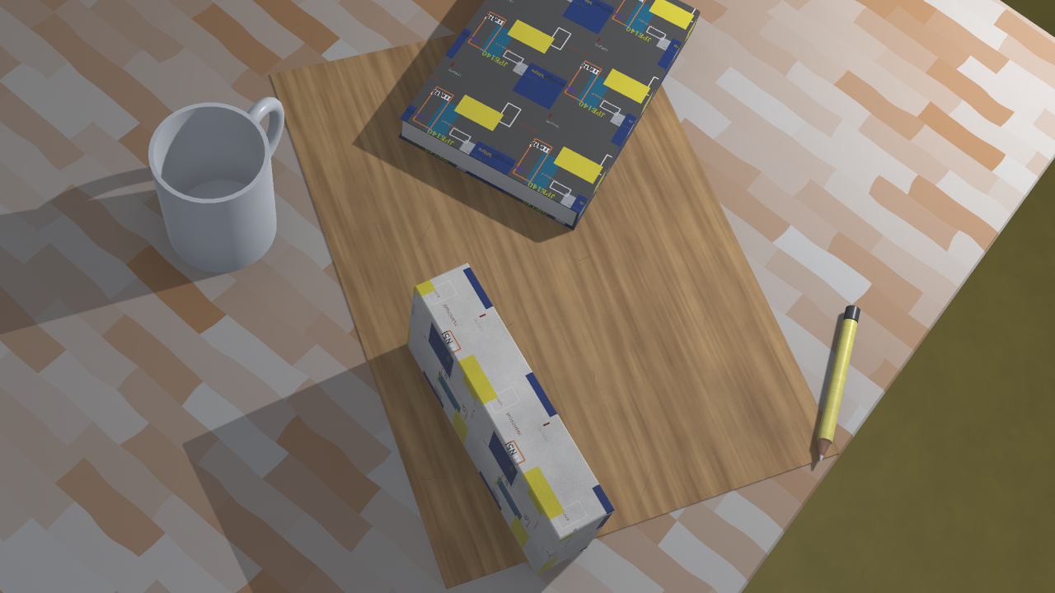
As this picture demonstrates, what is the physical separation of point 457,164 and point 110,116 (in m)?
0.25

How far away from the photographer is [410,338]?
0.80 metres

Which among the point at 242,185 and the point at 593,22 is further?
the point at 593,22

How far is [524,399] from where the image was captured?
0.71 metres

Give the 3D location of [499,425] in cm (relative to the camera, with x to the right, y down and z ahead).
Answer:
(-1.6, 7.5, 70.6)

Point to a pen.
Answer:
(837, 379)

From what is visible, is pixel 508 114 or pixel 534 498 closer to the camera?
pixel 534 498

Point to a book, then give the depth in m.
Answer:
(547,94), 0.891 m

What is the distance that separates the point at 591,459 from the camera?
80.1 cm

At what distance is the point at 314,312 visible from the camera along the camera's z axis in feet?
2.69

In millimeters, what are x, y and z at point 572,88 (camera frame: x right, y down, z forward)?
(33, -153, 896)

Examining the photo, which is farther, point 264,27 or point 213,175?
point 264,27

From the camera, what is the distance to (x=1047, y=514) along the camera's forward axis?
5.646 ft

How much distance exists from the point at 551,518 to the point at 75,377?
323 millimetres

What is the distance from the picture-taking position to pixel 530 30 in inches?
35.96

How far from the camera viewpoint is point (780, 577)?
5.340ft

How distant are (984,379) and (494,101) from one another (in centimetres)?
118.3

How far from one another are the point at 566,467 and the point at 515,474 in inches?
1.22

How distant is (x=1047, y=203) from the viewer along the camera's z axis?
6.414 ft
